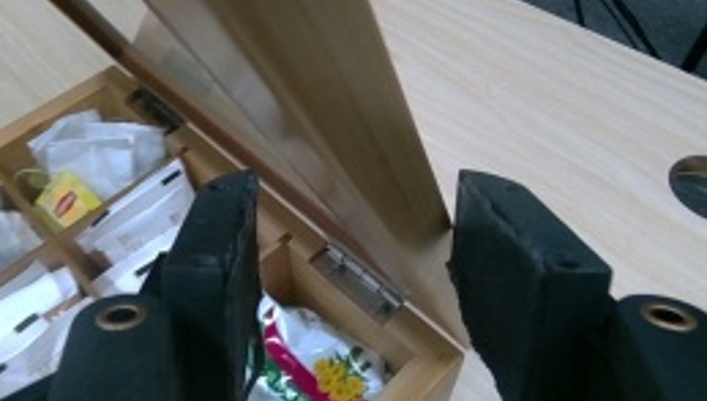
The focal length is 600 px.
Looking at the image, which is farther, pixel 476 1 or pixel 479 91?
pixel 476 1

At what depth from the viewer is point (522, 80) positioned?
405 mm

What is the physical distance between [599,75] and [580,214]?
123 millimetres

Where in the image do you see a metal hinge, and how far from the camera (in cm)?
(356, 274), 22.9 cm

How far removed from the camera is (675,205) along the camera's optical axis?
1.124 ft

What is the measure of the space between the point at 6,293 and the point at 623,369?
23.5 cm

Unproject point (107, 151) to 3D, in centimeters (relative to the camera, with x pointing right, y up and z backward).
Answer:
(-11.6, 2.3, -26.9)

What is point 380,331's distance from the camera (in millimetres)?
219

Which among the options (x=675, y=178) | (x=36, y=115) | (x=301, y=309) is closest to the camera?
(x=301, y=309)

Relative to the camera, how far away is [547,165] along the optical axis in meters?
0.359

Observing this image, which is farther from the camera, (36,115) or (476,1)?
(476,1)

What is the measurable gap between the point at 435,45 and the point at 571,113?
10.6 cm

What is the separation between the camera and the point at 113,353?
5.9 centimetres

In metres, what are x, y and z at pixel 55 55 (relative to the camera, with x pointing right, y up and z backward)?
(-0.224, 0.109, -0.424)

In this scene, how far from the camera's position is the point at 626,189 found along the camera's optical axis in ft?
1.143

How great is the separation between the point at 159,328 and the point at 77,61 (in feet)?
1.370

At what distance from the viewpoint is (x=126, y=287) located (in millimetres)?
236

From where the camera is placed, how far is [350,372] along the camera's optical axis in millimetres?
219
